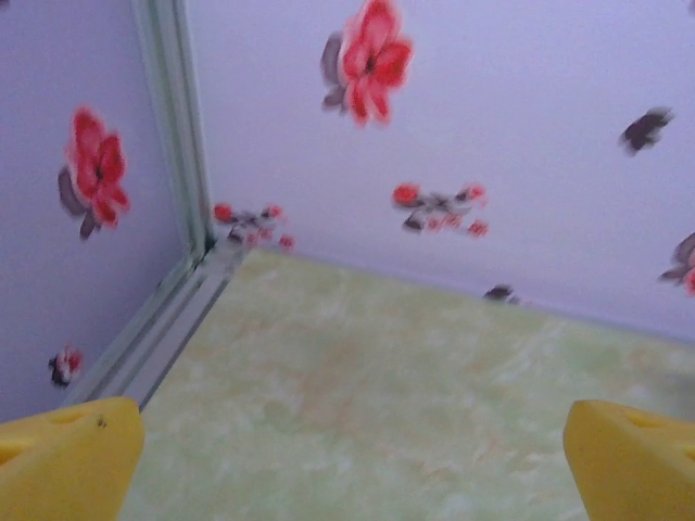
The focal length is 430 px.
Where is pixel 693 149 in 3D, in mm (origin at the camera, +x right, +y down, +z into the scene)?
(321, -103, 393)

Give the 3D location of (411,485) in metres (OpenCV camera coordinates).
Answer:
(0.051, 0.183, 0.344)

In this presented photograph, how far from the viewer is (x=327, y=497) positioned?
33.1cm

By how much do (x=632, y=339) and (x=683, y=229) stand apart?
135 millimetres

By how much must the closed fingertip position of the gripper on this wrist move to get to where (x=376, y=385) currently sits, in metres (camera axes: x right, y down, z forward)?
(0.027, 0.092, 0.317)

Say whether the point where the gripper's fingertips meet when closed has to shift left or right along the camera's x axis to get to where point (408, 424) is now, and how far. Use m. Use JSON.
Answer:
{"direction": "right", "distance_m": 0.054}

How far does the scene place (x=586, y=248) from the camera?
18.82 inches

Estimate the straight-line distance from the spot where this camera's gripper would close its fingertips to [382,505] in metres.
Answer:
0.286

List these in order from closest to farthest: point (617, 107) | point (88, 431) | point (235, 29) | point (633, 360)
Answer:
1. point (88, 431)
2. point (617, 107)
3. point (235, 29)
4. point (633, 360)

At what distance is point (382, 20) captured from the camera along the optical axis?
0.385m

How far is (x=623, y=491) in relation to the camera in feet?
0.245

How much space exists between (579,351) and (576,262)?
0.101m

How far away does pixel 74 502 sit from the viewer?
0.073 metres

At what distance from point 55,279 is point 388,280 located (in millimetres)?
344

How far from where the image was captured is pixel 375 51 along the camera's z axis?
15.85 inches

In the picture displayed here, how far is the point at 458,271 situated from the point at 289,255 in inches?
8.49

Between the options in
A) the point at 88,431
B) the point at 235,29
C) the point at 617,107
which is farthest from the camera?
the point at 235,29

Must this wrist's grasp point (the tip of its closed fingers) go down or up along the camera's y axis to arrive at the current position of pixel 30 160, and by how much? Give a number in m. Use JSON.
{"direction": "up", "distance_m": 0.106}

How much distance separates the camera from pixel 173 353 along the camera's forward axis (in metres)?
0.430

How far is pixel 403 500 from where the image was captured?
13.17 inches

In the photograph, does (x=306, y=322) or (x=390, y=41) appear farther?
(x=306, y=322)

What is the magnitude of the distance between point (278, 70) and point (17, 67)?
21.9cm

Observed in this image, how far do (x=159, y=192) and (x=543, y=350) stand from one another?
1.524ft

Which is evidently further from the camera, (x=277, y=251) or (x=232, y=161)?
(x=277, y=251)

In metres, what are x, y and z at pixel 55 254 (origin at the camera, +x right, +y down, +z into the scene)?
(-0.250, -0.005, 0.362)

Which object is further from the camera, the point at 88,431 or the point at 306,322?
the point at 306,322

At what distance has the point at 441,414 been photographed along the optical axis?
0.395 metres
